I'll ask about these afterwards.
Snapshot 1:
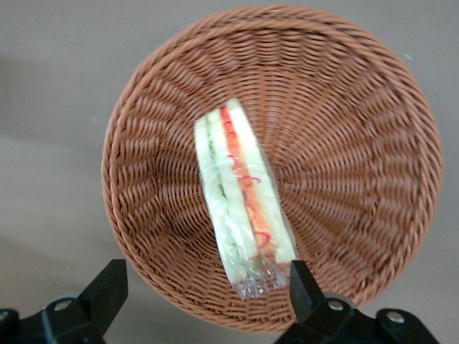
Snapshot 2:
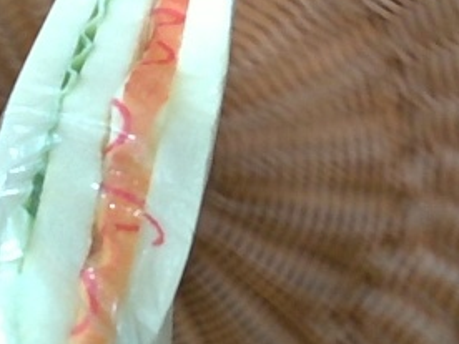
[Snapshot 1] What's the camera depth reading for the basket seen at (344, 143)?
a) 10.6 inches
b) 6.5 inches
a
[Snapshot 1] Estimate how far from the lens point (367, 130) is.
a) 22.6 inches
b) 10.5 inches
b
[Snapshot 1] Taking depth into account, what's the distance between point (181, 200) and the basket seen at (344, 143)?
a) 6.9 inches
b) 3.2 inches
a
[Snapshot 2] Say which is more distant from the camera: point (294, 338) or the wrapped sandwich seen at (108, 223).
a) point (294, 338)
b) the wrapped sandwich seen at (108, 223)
a
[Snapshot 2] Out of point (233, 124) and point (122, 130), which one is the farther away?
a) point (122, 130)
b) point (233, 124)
b
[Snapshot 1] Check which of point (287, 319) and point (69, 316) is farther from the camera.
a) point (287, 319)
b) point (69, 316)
a
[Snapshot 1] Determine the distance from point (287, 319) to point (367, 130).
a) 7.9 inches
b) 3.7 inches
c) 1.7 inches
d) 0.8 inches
a
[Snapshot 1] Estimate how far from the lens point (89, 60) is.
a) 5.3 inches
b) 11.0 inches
b
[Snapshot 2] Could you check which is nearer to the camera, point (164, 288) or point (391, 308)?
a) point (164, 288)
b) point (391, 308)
a
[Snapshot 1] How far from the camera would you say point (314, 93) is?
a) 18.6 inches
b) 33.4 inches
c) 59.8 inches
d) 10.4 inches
d
